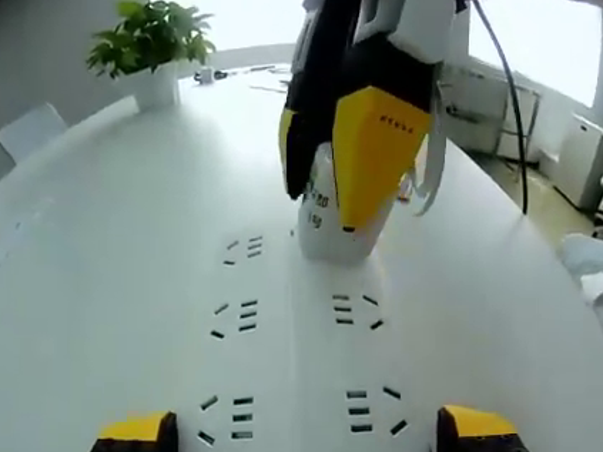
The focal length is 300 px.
Given 70 millimeters, is point <308, 257> nearer the camera than that? Answer yes or no. No
Is there a white desk in view? Answer yes or no. Yes
which of point <116, 114> and point <347, 322> does the camera see from farther away Point <116, 114>
